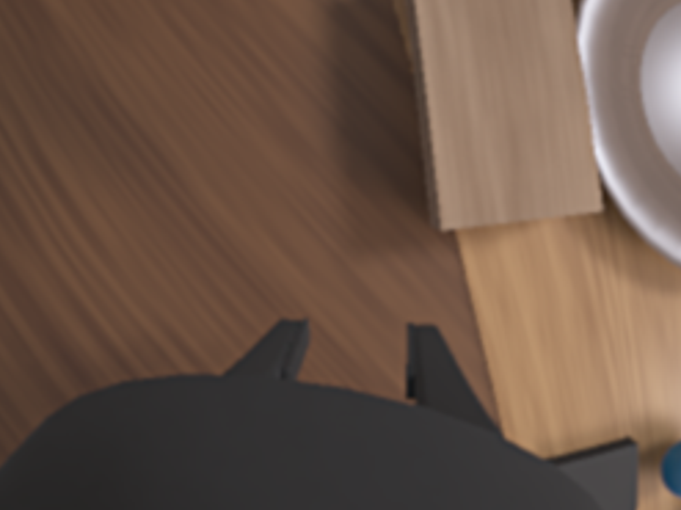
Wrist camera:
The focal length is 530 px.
Prompt: Find the real distance, not the image one, between the surface at [511, 114] and the block at [497, 78].
Response: Approx. 11 mm

Prompt: How far is the surface at [31, 420] away from the surface at [616, 53]?
Response: Approx. 280 mm

Prompt: How far back from the lens is the block at [497, 78]?
Response: Approx. 140 mm

